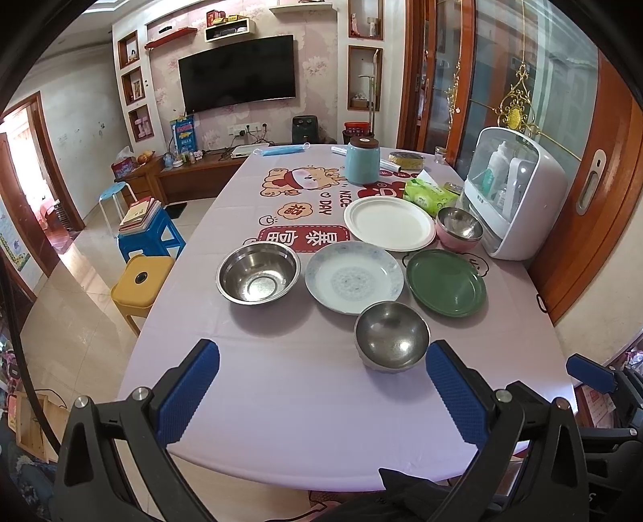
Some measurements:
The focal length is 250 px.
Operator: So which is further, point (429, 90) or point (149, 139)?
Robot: point (149, 139)
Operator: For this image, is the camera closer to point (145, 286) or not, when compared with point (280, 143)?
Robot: yes
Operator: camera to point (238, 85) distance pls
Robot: 5.4 feet
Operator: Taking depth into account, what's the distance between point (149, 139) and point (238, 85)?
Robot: 3.7 feet
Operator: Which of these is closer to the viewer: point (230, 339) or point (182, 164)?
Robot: point (230, 339)
